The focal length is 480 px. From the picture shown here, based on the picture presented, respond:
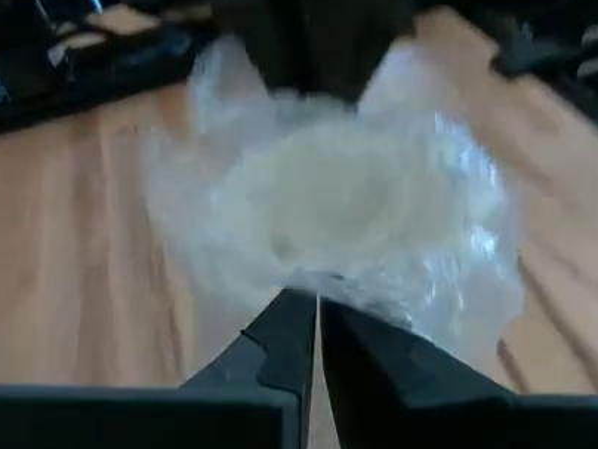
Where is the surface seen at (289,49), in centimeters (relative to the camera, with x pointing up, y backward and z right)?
(7.0, -19.2, -0.4)

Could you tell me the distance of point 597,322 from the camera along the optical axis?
24.1 cm

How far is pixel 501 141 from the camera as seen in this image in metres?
0.333

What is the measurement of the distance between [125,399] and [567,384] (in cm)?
23.9

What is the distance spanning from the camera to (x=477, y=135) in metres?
0.340

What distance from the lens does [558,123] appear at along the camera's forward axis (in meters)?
0.339

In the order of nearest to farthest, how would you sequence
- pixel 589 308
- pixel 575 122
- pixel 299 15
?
pixel 299 15 < pixel 589 308 < pixel 575 122

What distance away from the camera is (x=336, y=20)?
0.181 metres

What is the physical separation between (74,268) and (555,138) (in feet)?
1.069

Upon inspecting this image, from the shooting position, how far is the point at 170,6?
0.211 metres

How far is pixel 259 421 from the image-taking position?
3.5cm

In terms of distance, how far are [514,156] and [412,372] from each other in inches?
11.64

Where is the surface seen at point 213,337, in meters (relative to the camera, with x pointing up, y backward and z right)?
(-0.060, -0.254, -0.045)

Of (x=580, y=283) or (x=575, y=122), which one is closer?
(x=580, y=283)

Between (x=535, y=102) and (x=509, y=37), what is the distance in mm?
86

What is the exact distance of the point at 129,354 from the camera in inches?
9.85

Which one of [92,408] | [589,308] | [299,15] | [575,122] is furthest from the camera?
[575,122]

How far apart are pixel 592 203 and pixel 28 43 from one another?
16.01 inches

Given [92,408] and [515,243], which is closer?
[92,408]

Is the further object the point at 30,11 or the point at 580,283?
the point at 30,11

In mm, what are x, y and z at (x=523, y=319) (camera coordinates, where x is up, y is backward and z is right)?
(-47, -246, 112)

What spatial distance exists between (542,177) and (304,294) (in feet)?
0.876

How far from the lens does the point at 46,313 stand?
272 millimetres
